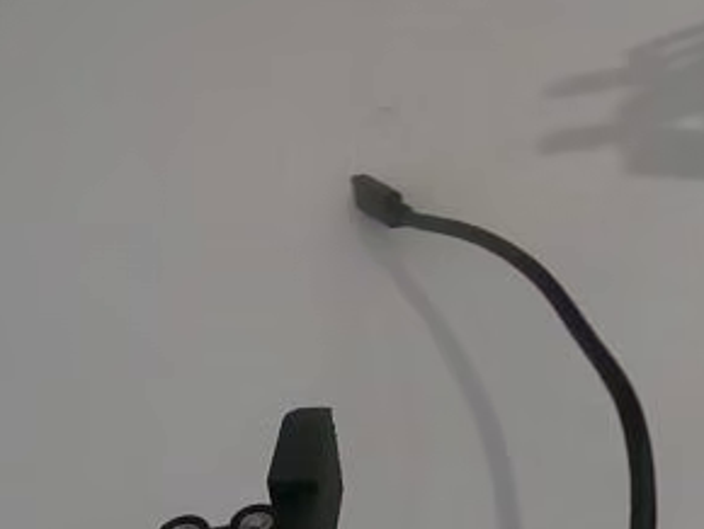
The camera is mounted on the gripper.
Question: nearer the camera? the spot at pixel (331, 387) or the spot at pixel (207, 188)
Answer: The spot at pixel (331, 387)

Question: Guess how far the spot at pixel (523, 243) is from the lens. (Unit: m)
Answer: 0.315 m

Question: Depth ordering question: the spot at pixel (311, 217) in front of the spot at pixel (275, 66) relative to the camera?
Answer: Yes

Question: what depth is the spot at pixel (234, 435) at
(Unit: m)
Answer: 0.308 m

